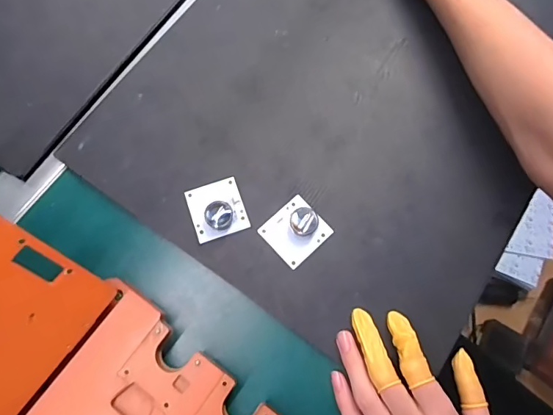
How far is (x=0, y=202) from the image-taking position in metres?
0.36

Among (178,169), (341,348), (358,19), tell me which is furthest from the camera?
(358,19)

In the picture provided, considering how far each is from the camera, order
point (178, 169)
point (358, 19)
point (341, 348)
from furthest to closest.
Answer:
point (358, 19) > point (178, 169) > point (341, 348)

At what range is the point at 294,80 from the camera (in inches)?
16.22

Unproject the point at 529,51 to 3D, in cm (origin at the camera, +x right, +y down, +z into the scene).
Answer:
(19.8, -12.2, 34.1)

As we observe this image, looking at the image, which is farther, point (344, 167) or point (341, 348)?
point (344, 167)

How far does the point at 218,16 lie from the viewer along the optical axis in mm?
425

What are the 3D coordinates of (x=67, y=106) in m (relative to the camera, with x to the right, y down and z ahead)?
(-0.185, -0.090, 0.389)

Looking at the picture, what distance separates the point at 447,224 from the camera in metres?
0.38

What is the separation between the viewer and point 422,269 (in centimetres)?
37.0

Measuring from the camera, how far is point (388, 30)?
432 mm

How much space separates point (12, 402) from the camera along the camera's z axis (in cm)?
29.2

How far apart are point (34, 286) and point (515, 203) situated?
37.8 cm

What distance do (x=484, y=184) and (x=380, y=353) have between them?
0.17 meters

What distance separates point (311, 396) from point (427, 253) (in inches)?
5.88

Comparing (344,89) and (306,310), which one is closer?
(306,310)

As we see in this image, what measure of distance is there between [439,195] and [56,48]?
0.37 metres

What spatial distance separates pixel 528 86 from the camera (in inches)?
13.12

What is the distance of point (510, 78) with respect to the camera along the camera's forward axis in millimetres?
344

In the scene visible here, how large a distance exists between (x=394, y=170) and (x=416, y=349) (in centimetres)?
15.0

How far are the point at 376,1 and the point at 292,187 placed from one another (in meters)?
0.22

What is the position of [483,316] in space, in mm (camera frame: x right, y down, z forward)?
(433, 226, 928)

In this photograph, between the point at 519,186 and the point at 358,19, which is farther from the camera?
the point at 358,19
